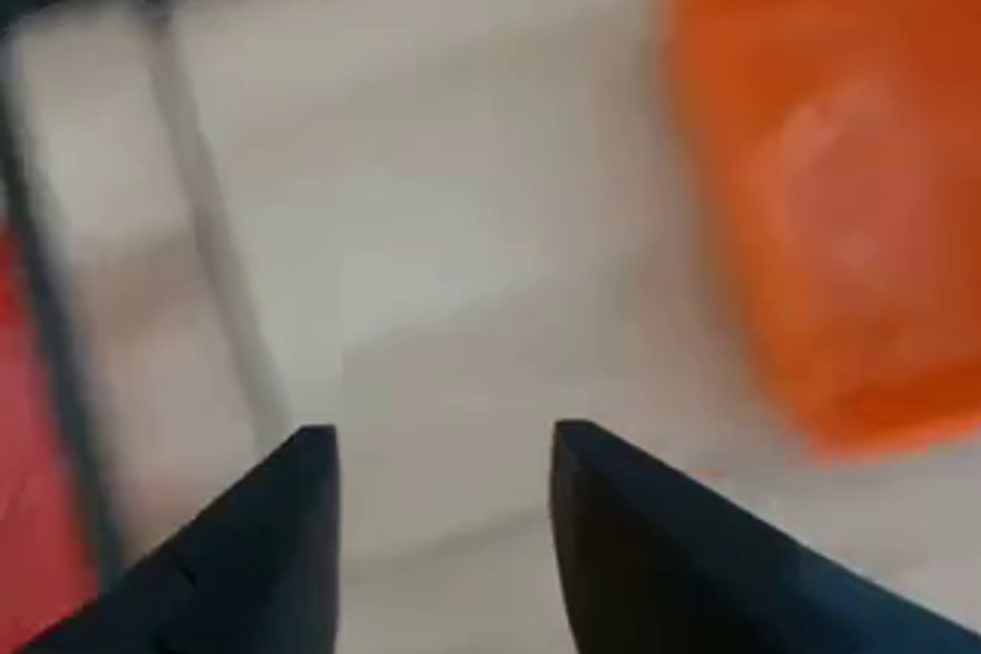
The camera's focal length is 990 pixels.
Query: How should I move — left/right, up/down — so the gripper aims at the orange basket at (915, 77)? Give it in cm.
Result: You'd go 17.1 centimetres to the right and 1.4 centimetres up.
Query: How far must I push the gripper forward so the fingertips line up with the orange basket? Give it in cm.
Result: 22.7 centimetres from the fingertips.
